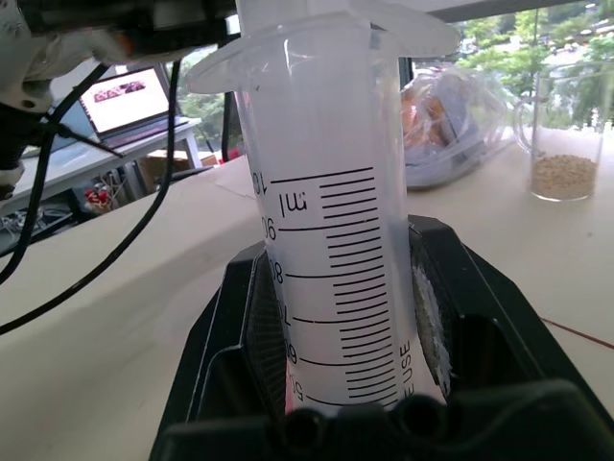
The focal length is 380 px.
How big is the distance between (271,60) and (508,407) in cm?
7.0

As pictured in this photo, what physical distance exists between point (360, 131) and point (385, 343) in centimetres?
4.5

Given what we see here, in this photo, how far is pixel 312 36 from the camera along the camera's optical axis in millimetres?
69

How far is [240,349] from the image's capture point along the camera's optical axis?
6.1cm

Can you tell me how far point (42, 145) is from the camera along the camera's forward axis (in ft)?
0.820

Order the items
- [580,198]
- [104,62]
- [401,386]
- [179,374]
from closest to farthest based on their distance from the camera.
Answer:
[179,374] < [401,386] < [104,62] < [580,198]

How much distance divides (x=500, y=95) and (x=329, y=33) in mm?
451

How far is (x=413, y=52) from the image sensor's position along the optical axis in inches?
3.10

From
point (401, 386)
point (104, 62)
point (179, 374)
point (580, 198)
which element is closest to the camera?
point (179, 374)

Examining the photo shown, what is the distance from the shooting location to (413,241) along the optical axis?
0.269 ft

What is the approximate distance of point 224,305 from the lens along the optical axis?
70mm

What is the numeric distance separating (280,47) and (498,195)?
370 mm

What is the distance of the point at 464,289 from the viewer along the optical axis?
6.3 centimetres

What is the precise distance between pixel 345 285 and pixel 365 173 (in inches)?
0.89

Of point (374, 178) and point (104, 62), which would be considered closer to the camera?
point (374, 178)

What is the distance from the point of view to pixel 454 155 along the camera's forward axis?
42.8cm

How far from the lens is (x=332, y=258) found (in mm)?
75

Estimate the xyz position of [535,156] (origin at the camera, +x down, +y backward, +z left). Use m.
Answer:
(-0.074, -0.375, -0.234)

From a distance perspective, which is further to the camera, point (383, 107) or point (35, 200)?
point (35, 200)

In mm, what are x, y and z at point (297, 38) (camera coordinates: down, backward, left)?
(-35, -69, 1)

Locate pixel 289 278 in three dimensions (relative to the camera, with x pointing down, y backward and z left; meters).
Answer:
(0.010, -0.079, 0.003)

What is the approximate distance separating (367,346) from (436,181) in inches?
15.17
